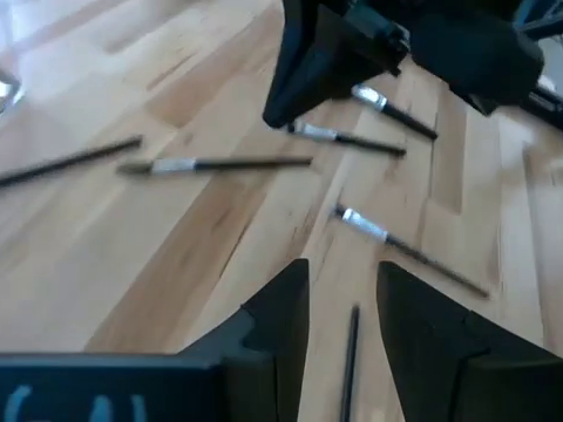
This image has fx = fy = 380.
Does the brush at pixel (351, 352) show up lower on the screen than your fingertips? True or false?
True.
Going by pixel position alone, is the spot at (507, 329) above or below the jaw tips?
The spot at (507, 329) appears below the jaw tips in the 2D image.
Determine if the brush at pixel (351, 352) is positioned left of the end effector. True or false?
False.
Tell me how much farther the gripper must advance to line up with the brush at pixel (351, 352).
Around 10.9 cm to go.
